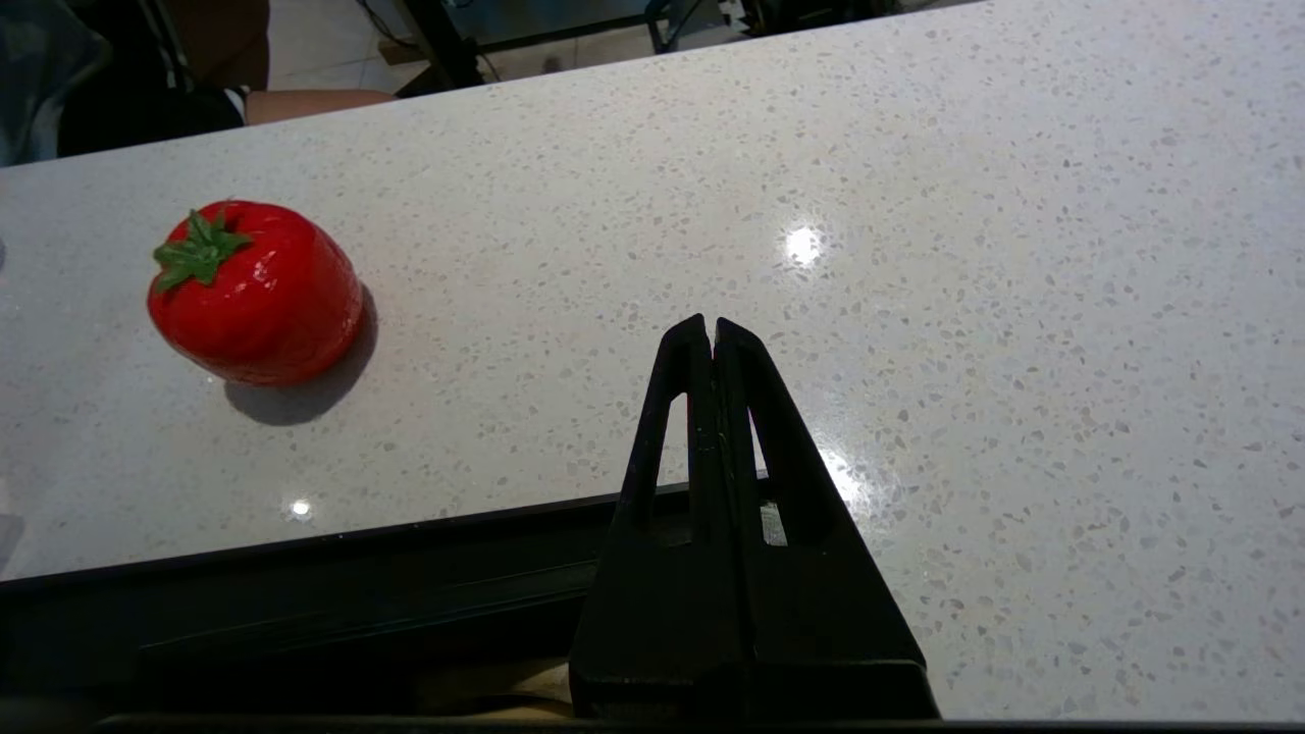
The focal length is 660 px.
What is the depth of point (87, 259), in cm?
36.8
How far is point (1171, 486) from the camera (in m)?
0.211
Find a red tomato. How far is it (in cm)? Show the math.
Pixel: (254, 292)
Opposite edges: (206, 368), (306, 218)
Apparent size = √((306 − 206)² + (368 − 218)²) = 180 px
True size ≈ 7.1 cm
Distance = focal length × true size ÷ apparent size = 660 × 7.1 ÷ 180 = 26.0 cm
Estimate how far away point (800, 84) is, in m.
0.308
